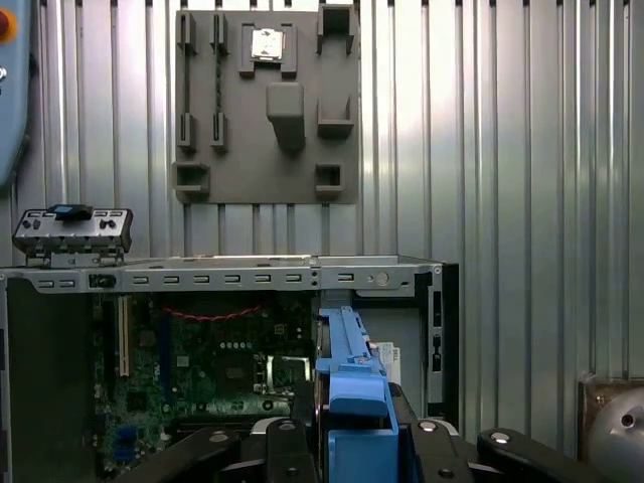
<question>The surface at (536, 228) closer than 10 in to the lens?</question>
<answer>No</answer>
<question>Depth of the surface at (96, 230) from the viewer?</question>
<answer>It's about 32.2 cm away.</answer>
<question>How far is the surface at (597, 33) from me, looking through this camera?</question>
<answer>Somewhere near 46.1 cm.</answer>
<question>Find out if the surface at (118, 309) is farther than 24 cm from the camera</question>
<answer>Yes</answer>
